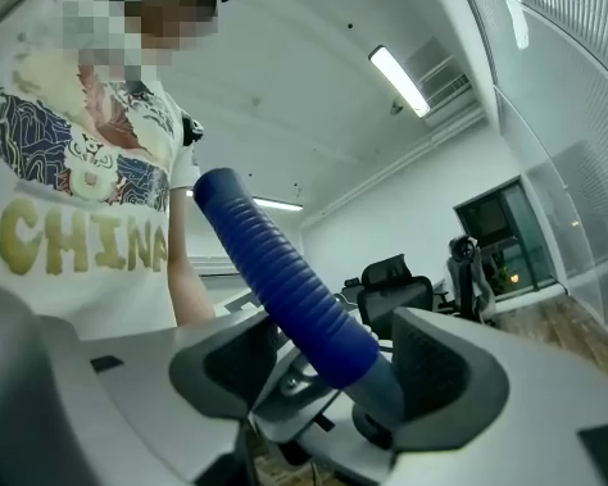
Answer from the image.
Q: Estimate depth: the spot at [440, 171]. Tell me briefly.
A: Roughly 271 cm from the viewpoint.
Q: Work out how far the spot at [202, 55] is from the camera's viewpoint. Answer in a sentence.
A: I'd say 157 cm.
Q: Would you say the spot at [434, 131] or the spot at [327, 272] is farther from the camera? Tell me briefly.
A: Farther: the spot at [327, 272]
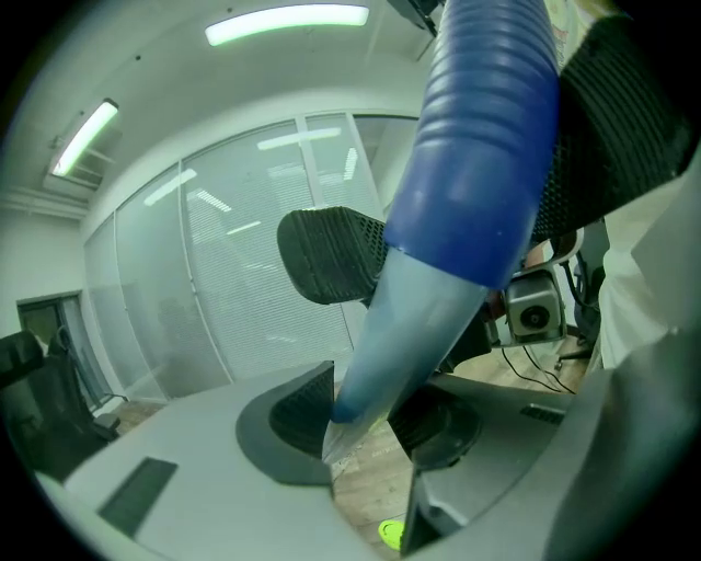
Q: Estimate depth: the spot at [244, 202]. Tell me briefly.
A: Roughly 113 cm from the viewpoint.
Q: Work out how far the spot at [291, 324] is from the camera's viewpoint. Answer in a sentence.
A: I'd say 129 cm.
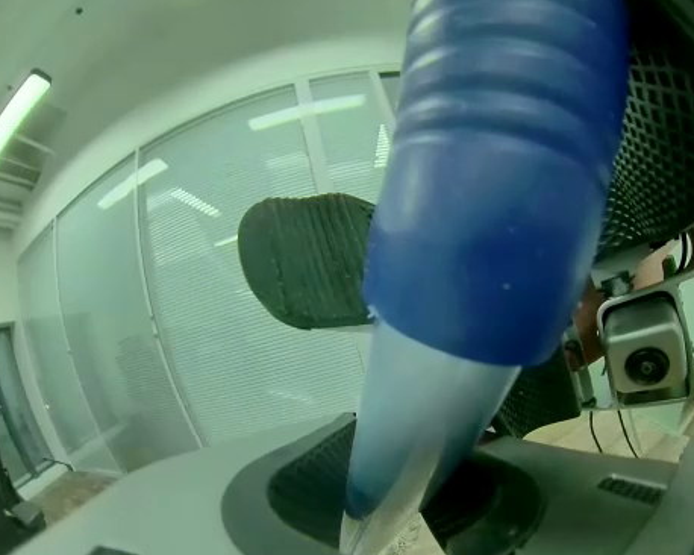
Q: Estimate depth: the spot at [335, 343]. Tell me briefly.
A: Roughly 121 cm from the viewpoint.
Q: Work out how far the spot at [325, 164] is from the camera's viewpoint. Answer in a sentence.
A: I'd say 125 cm.
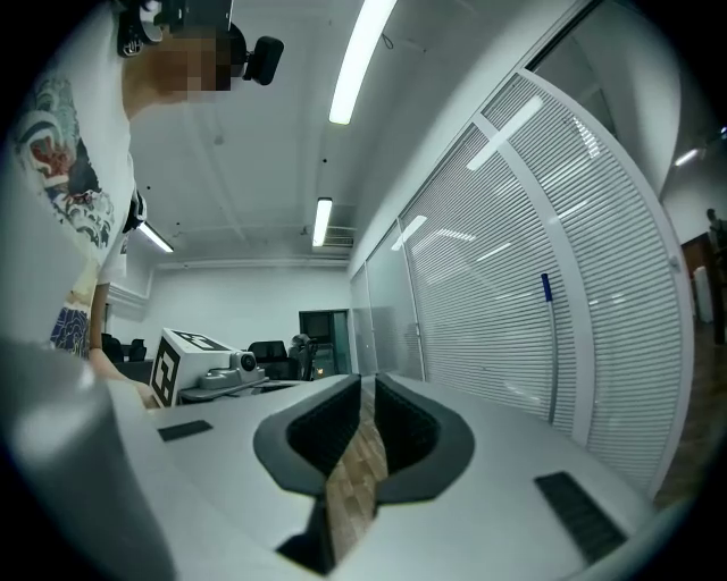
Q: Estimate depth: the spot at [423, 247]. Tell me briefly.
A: Roughly 151 cm from the viewpoint.
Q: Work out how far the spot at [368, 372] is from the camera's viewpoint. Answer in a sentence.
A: I'd say 305 cm.
